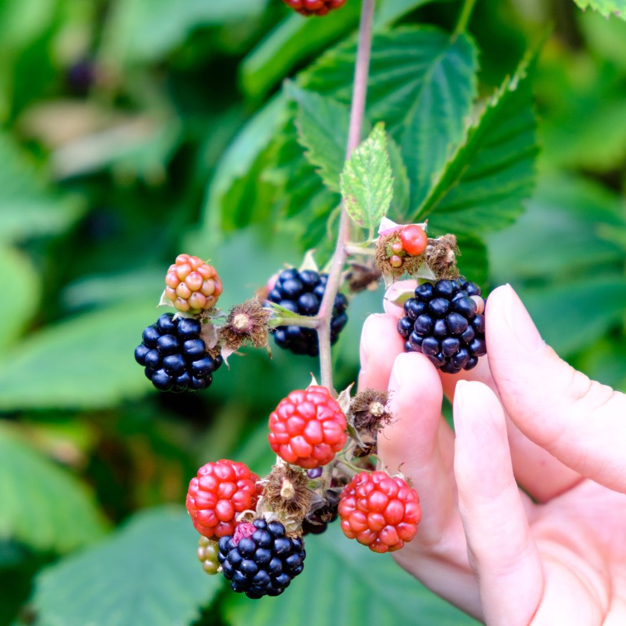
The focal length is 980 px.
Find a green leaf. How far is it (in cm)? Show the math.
Position in the image: (488, 165)
Endpoints: (453, 232), (533, 57)
Size in the image = sqrt((533 - 453)**2 + (232 - 57)**2) = 192 px
Real size ~ 5.3 cm
Distance from the camera = focal length * real size / size in the image = 980 * 5.3 / 192 = 27.1 cm
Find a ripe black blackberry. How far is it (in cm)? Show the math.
Position in the image: (446, 324)
Endpoints: (431, 283), (460, 370)
Size in the image = sqrt((460 - 431)**2 + (370 - 283)**2) = 92 px
Real size ~ 2.1 cm
Distance from the camera = focal length * real size / size in the image = 980 * 2.1 / 92 = 22.4 cm
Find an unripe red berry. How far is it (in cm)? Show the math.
Position in the image: (308, 428)
Endpoints: (293, 464), (324, 386)
Size in the image = sqrt((324 - 293)**2 + (464 - 386)**2) = 84 px
Real size ~ 1.7 cm
Distance from the camera = focal length * real size / size in the image = 980 * 1.7 / 84 = 19.8 cm
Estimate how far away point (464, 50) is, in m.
0.295
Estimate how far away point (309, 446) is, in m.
0.202
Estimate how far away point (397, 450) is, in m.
0.239
